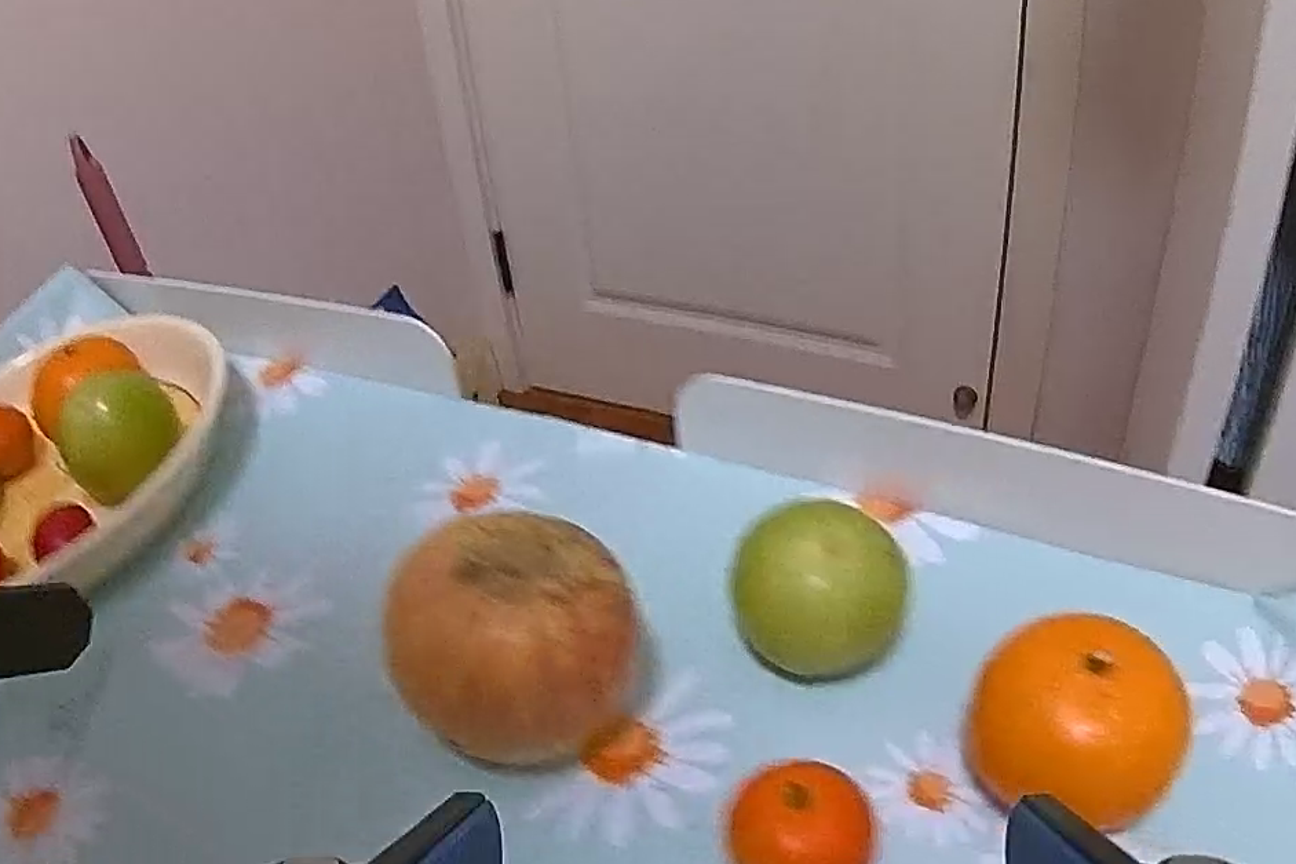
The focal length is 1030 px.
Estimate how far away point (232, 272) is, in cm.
109.4
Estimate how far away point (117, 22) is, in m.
0.808
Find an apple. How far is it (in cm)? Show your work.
Location: (818, 589)
Edges: (819, 498), (819, 682)
Size in pixels = 682 − 498 = 184 px
True size ≈ 5.3 cm
Depth = focal length × true size / size in pixels = 1030 × 5.3 / 184 = 29.7 cm
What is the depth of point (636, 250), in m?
1.392
